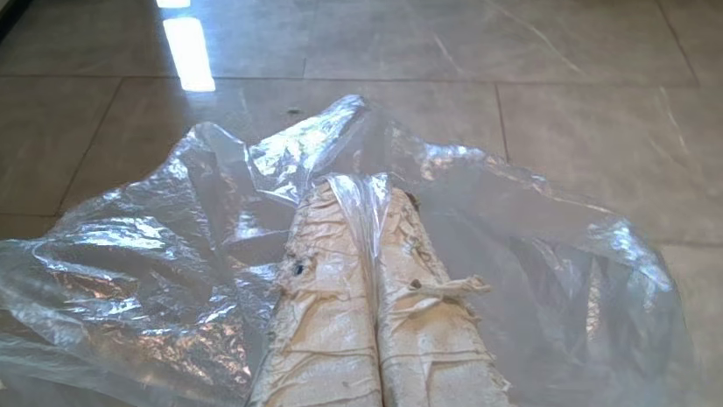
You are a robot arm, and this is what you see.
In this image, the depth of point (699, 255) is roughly 0.95 m.
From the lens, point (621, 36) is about 1.36 m away.
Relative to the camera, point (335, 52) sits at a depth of 1.32 m.
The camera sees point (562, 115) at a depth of 1.18 m.
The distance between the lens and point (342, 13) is 1.43 m.
